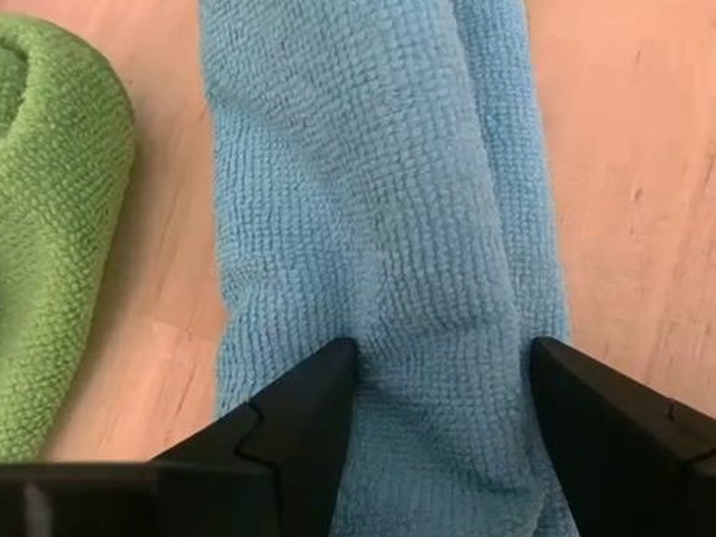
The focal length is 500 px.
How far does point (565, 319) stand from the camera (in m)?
0.105

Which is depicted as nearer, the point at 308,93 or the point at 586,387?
the point at 586,387

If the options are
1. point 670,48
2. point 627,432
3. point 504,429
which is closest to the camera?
point 627,432

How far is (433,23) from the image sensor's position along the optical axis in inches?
3.82

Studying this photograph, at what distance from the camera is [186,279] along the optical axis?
132 millimetres

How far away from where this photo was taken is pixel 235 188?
0.114 metres

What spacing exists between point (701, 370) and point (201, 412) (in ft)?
0.370

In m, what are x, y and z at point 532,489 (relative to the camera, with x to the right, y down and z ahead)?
(0.034, 0.044, 0.095)

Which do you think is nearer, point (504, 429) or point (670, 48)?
point (504, 429)

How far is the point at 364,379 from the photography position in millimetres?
105

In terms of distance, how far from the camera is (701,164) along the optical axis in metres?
0.108

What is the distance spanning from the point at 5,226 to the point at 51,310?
21 millimetres

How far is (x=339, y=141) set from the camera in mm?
102

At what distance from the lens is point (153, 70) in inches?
5.87

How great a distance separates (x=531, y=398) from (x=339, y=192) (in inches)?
2.31

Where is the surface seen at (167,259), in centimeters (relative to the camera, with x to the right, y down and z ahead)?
(-4.9, -0.2, 13.4)

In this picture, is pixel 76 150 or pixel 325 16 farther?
pixel 76 150

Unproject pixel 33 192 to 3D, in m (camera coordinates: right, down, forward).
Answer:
(-0.071, -0.017, 0.116)

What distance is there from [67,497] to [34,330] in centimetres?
10.3

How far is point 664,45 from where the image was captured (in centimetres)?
11.6

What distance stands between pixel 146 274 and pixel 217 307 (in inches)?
0.88

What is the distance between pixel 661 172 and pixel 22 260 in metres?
0.150

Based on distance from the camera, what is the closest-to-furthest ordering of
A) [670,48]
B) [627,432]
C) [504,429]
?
1. [627,432]
2. [504,429]
3. [670,48]
